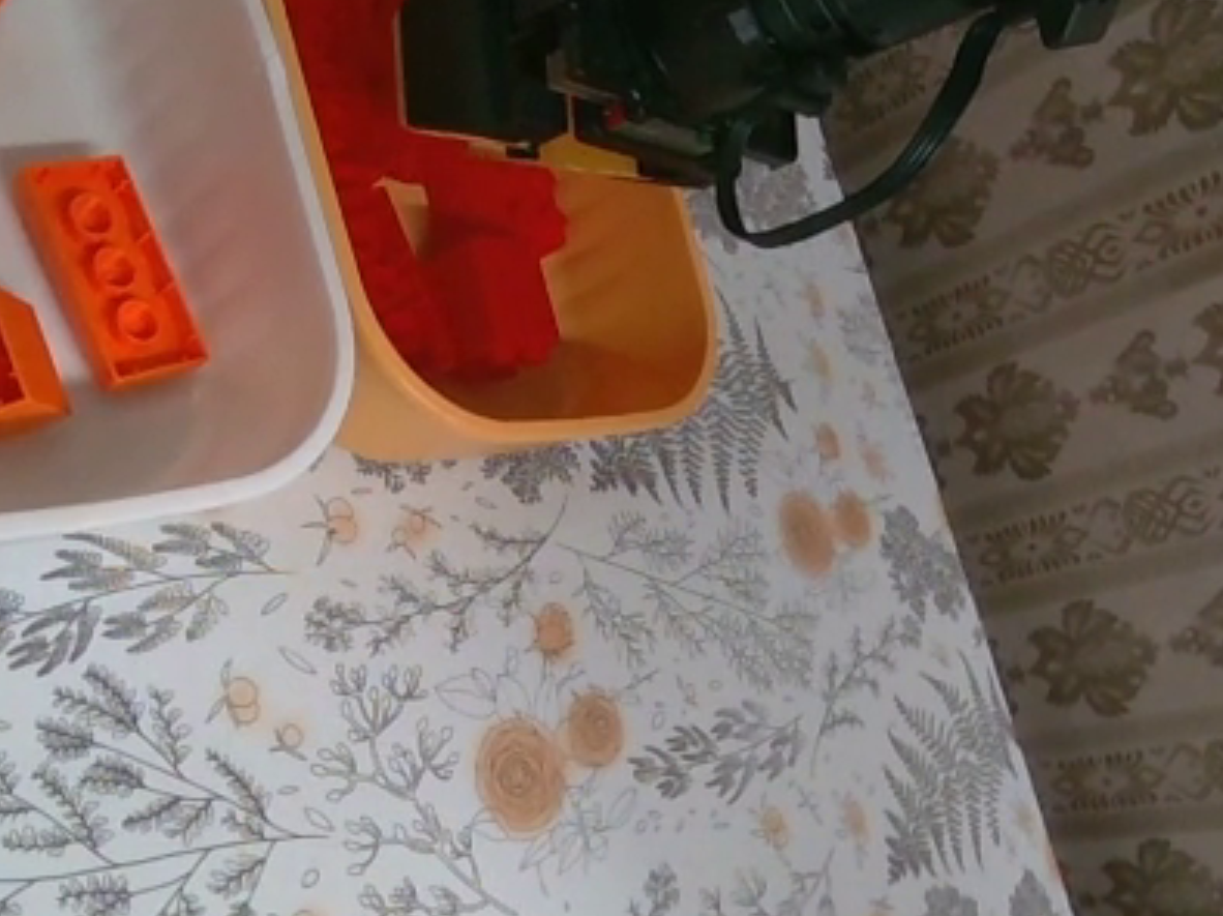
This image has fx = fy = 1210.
Please tell me the depth of the orange tub at <628, 371> as seen from the camera. In mm, please. Just the number.
440
depth of the orange lego at <91, 231>
In mm, please. Just the number.
340
I'd like the real length of the orange lego at <91, 231>, please. In mm, please. Just the number.
64
